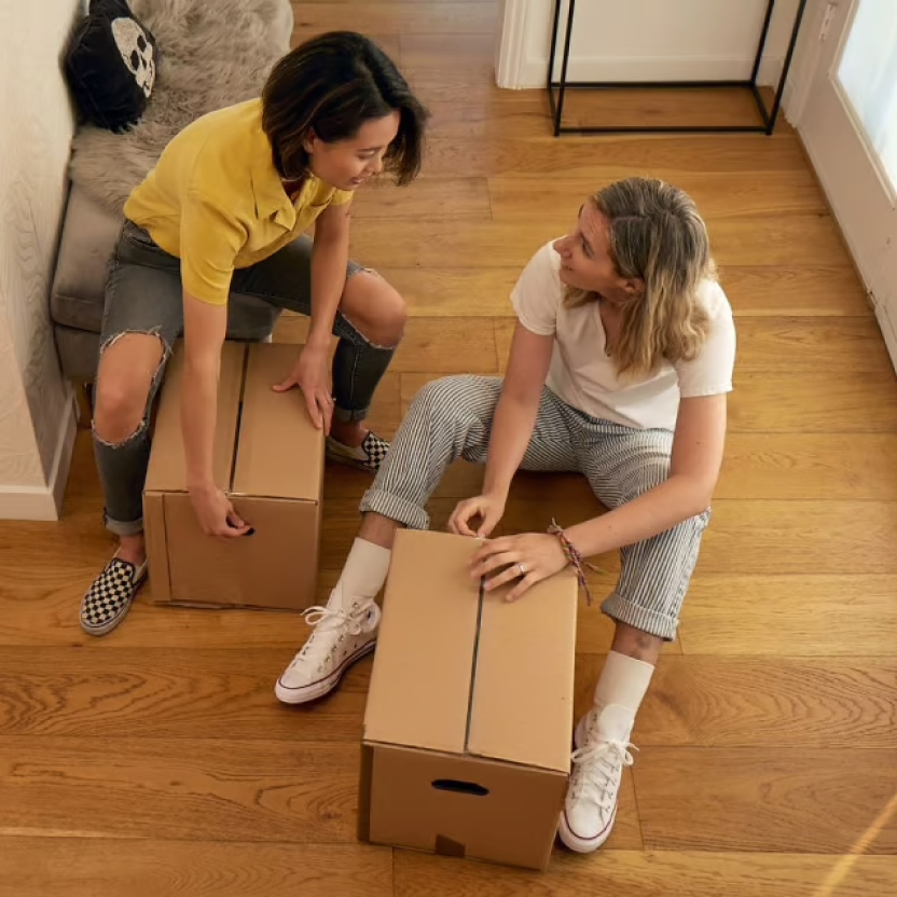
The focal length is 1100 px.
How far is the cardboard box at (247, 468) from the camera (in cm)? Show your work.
Edge pixels: (232, 343), (232, 608)
Physical span: about 39.3 cm
Span in the image = 608 - 343 = 265 px
Distance = focal length * physical span / span in the image = 1100 * 39.3 / 265 = 163.1 cm
